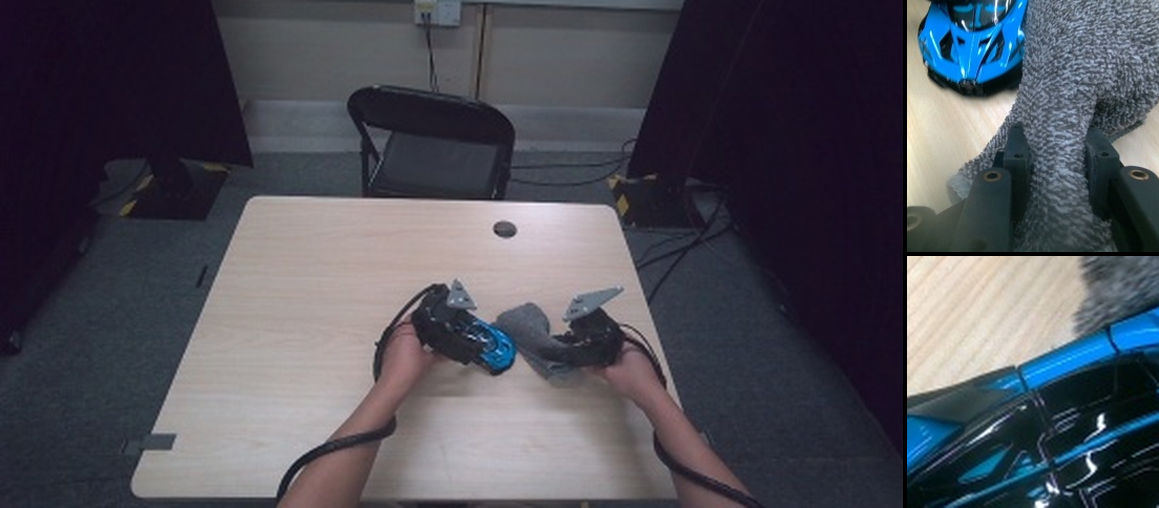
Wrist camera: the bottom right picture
How much farther point column 948, row 334 is than point column 945, row 435 from the camera: 0.060m.
Of point column 967, row 301 and the toy car seen at column 1093, row 491, the one with the larger depth is point column 967, row 301.
Comparing how far point column 1020, row 358 and point column 1016, row 414 are from the camera, the nearer is point column 1016, row 414.
Looking through the camera, point column 1104, row 504 is about 0.084m away.
The camera's distance to point column 987, row 376 comes out to 0.104m.
